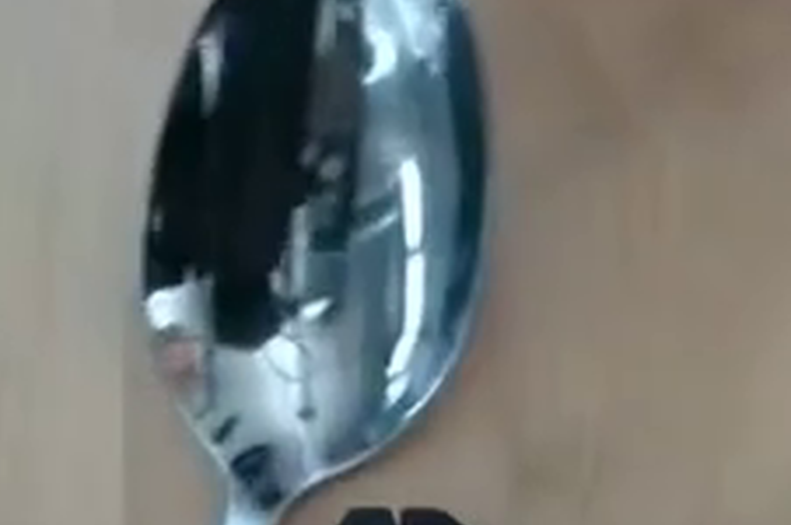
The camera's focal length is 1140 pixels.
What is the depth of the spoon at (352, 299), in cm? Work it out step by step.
Real size ≈ 4.0 cm
Edges: (141, 299), (474, 299)
Apparent size = 474 − 141 = 333 px
Distance from the camera = focal length × real size ÷ apparent size = 1140 × 4.0 ÷ 333 = 13.7 cm
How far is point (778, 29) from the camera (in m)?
0.146
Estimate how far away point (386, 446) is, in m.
0.136
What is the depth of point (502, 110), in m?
0.148
